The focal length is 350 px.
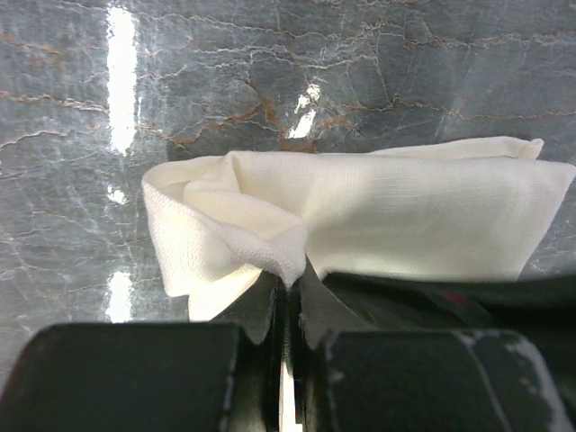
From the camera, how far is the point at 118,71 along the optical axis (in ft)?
0.407

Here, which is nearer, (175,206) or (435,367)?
(435,367)

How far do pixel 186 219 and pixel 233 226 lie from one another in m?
0.018

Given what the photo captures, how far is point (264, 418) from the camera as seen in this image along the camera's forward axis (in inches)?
2.60

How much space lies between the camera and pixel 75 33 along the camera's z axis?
11.6 cm

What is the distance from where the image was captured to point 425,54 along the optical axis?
0.454 ft

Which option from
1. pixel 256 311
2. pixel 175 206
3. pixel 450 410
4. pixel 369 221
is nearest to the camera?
pixel 450 410

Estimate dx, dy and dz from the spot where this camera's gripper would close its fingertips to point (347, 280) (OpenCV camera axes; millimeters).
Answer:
(26, 9, 6)

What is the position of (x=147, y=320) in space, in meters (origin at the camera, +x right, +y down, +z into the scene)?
(-0.080, 0.056, 0.191)

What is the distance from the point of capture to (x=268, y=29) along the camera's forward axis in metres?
0.125

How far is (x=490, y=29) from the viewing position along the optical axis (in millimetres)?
137

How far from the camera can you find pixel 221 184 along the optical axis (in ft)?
0.454

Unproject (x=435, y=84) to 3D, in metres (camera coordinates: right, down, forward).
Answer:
(0.059, -0.055, 0.145)

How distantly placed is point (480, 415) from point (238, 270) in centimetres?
11.6

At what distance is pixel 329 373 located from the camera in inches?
1.27

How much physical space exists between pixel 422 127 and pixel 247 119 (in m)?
0.076

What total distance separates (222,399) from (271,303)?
2.34 inches

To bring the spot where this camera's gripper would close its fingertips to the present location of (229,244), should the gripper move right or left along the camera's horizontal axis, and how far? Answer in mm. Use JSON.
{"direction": "left", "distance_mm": 22}

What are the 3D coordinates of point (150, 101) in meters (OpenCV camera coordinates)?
(-0.053, -0.043, 0.131)

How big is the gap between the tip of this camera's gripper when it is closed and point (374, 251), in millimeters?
45

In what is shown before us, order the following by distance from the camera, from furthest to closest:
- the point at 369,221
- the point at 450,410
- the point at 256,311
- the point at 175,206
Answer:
the point at 369,221
the point at 175,206
the point at 256,311
the point at 450,410

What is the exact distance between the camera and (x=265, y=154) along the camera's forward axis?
0.143m

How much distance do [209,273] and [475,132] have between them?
0.437ft

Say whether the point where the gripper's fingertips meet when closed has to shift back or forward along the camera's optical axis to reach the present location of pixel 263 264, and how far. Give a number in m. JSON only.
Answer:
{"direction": "back", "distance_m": 0.025}

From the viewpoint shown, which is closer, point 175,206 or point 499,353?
point 499,353

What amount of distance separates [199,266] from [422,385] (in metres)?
0.121

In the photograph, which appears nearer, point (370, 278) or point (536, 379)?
point (536, 379)
